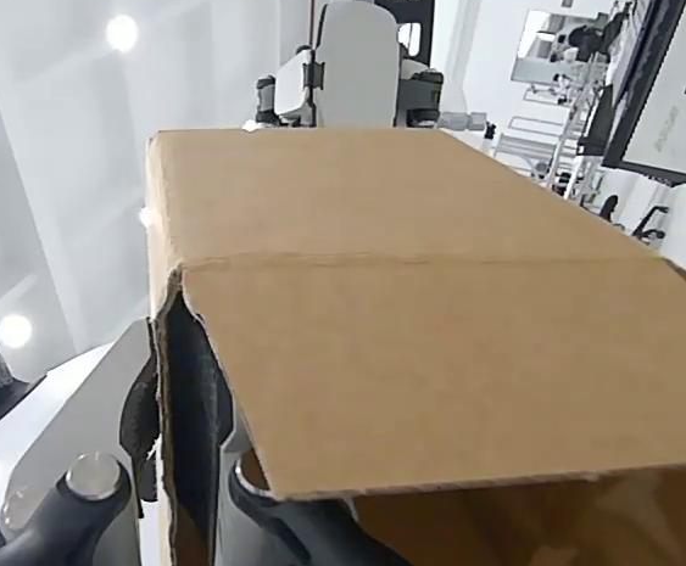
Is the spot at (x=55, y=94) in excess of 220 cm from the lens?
Yes.
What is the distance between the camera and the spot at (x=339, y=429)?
7.6 cm.
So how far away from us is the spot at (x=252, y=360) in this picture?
8.2 cm.
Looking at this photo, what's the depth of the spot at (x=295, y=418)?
7.7 cm.
